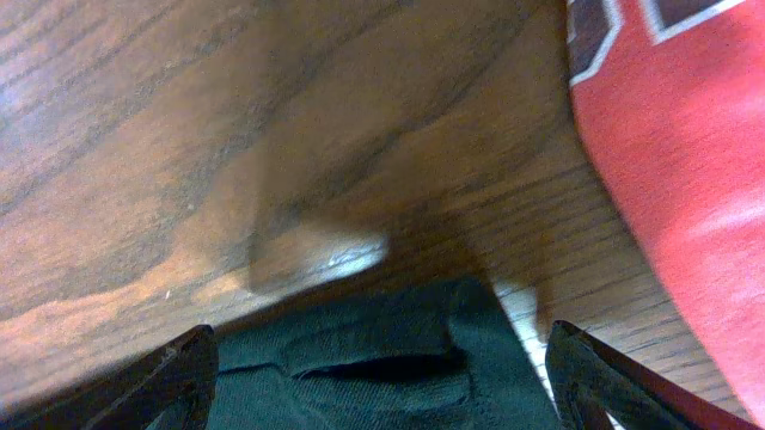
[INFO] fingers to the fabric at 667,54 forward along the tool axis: 0.5 cm
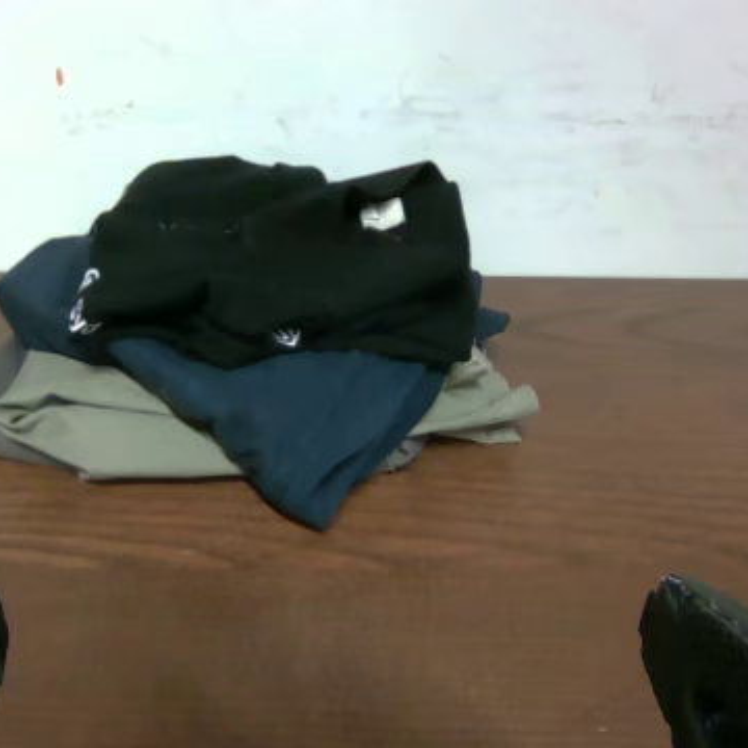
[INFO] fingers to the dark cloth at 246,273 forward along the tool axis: 27.3 cm
